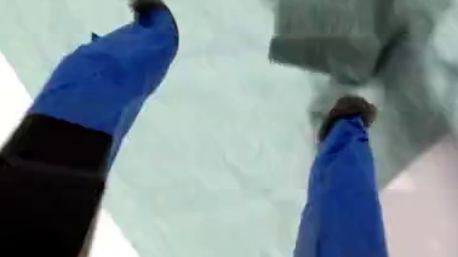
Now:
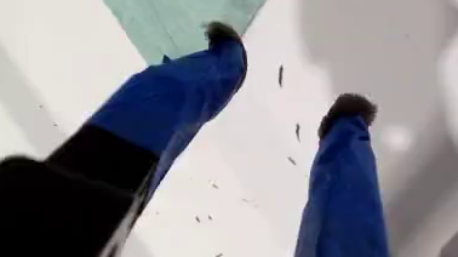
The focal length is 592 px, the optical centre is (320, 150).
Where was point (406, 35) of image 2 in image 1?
[424, 250]
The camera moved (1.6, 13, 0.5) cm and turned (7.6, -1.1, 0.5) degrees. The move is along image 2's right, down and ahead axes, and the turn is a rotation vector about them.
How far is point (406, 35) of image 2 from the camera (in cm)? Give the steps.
Same point in image 1: (424, 250)
Lens distortion: small
With the camera's turn undone = (424, 250) rotated by (-7.6, 1.1, -0.5) degrees = (441, 333)
Parallax in y = 333 - 35 = 298 px
Pixels from centre = 333 - 150 = 183 px
Depth = (focal length × move down - pixels from centre × move ahead) / parallax = (592 × 13 - 183 × 0.5) / 298 = (7696 - 91.5) / 298 = 7604.5 / 298 = 25.5 cm
